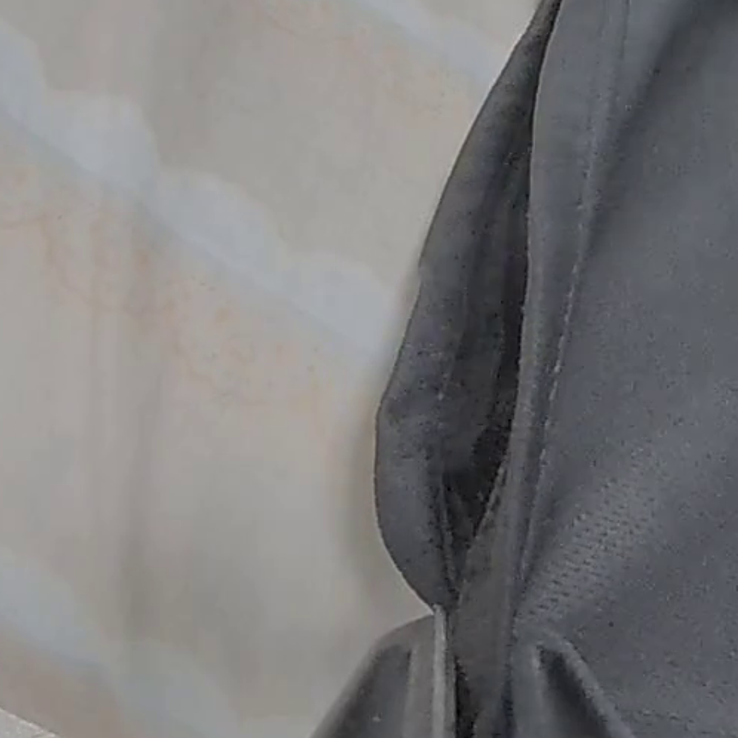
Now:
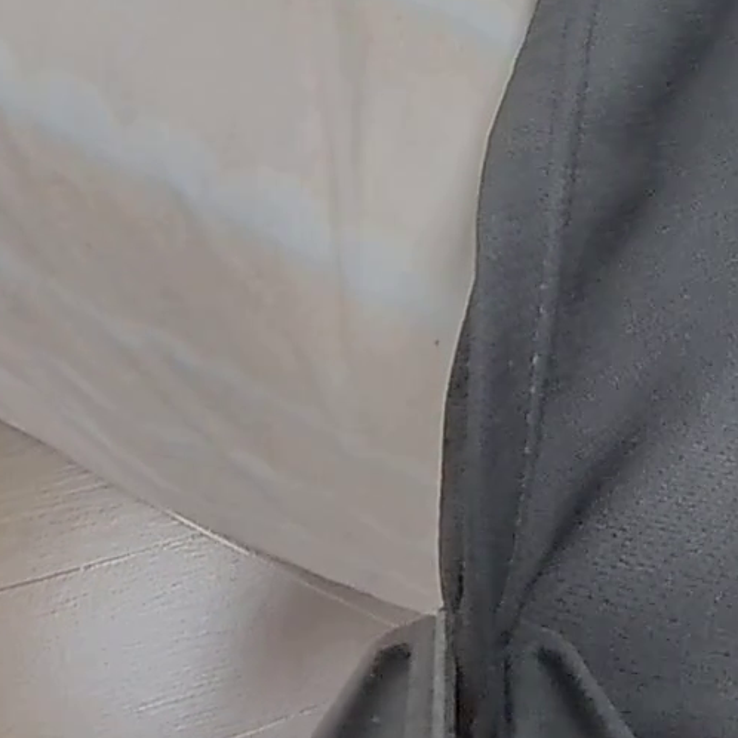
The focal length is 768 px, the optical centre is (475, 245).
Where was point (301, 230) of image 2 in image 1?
[52, 635]
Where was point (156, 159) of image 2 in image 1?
out of view
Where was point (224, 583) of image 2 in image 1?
out of view
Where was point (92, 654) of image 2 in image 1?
out of view
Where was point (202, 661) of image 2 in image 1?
out of view
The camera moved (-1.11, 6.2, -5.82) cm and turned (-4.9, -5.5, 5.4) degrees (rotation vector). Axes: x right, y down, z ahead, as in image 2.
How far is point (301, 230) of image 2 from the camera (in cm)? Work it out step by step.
Match in image 1: (52, 635)
Lens distortion: too large to triangulate
Estimated depth ≈ 17.4 cm
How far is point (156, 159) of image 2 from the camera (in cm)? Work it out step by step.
Match in image 1: out of view, so can't triangulate
Estimated depth ≈ 17.1 cm
